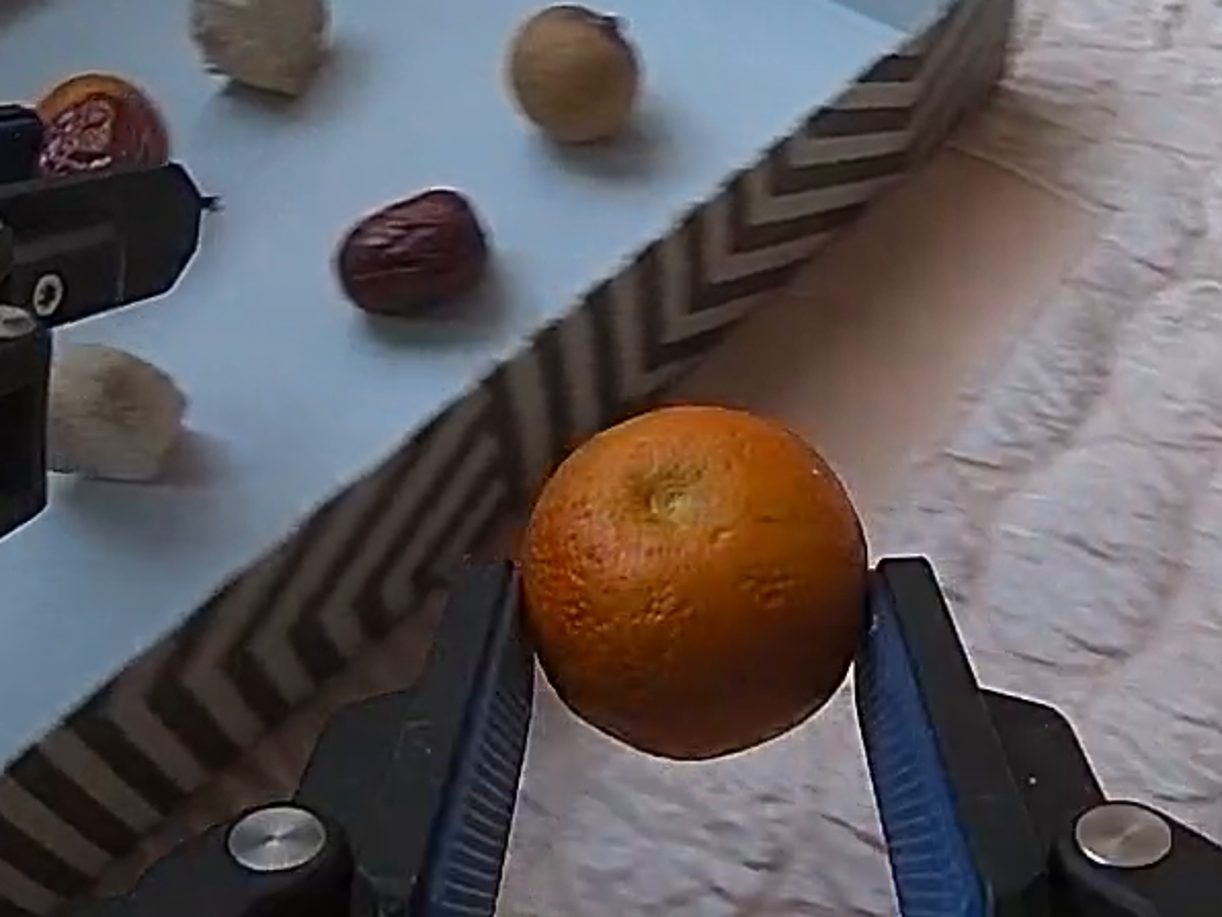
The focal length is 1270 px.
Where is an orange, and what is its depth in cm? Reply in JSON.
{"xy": [687, 556], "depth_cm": 10.8}
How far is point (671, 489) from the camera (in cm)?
11.2
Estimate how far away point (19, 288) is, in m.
0.128
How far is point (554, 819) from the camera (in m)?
0.162
